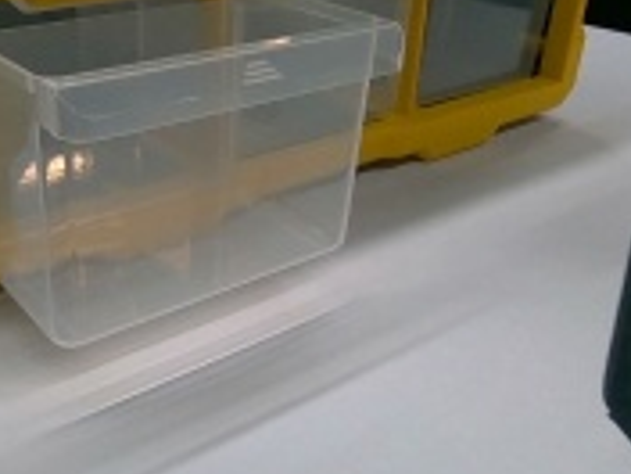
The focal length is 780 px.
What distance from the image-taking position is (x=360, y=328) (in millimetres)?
283

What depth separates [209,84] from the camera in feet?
0.652

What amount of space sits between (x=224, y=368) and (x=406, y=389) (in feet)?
0.189

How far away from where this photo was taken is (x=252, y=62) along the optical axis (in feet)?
0.680

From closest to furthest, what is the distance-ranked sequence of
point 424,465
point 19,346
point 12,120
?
point 12,120 < point 424,465 < point 19,346

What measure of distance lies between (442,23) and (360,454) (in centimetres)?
25.3

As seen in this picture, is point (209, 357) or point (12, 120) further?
point (209, 357)

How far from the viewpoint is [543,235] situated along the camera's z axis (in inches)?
14.26

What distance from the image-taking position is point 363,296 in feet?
0.991

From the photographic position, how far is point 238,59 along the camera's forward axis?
0.670 feet

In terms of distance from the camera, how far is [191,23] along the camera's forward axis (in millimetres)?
280

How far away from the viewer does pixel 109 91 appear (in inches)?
7.07

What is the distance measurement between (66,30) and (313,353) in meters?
0.135

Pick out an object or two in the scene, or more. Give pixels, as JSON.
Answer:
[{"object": "clear drawer", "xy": [177, 177]}]

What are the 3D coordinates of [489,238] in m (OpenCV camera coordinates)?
(0.071, 0.000, 0.353)

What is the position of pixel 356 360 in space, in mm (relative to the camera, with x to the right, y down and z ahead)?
(12, 41, 267)

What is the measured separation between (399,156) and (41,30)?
21.4cm

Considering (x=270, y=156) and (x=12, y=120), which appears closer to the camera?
(x=12, y=120)
